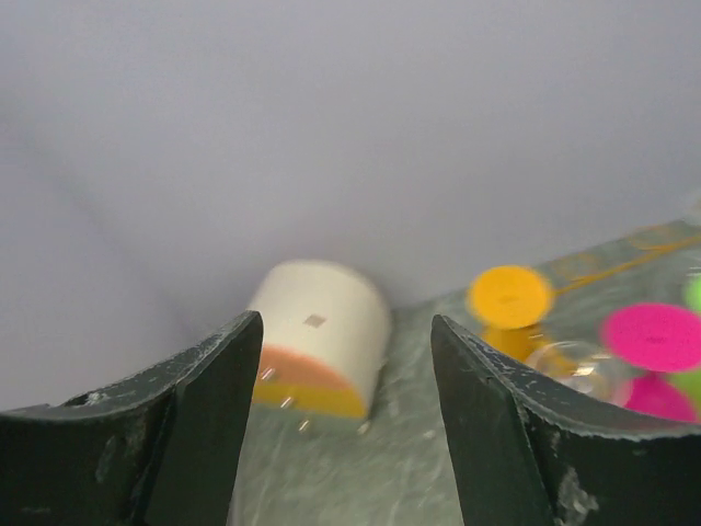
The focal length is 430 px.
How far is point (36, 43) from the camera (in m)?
0.48
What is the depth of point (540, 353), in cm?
36.5
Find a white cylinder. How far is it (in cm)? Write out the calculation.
Position in the image: (326, 318)
Edges: (302, 383), (335, 264)
Size in the image = sqrt((335 - 302)**2 + (383 - 264)**2) = 123 px
True size ~ 18.5 cm
Depth = focal length * true size / size in the image = 430 * 18.5 / 123 = 64.7 cm
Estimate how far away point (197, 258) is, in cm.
72.1
